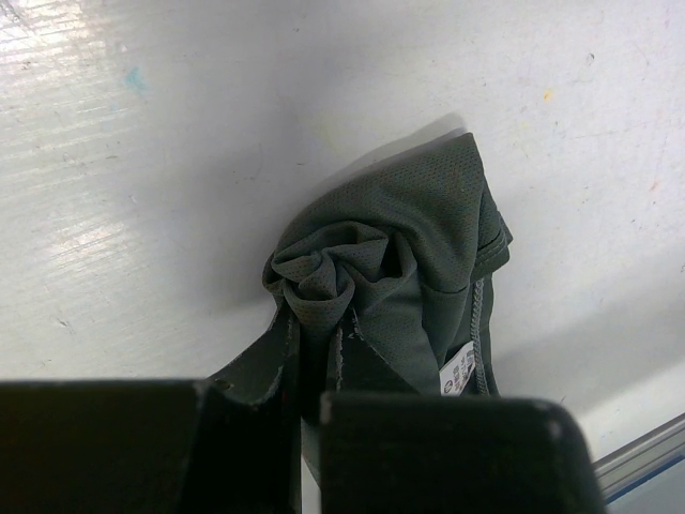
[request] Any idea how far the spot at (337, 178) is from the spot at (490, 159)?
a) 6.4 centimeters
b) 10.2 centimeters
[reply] a)
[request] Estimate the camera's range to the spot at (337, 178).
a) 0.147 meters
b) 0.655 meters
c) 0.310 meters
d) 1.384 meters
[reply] a)
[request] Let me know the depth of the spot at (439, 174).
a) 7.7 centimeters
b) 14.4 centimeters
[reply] b)
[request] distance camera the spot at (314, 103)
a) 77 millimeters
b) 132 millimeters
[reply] b)
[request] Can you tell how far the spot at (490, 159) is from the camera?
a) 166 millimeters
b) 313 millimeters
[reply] a)
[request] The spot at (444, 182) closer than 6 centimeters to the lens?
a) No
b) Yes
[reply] a)
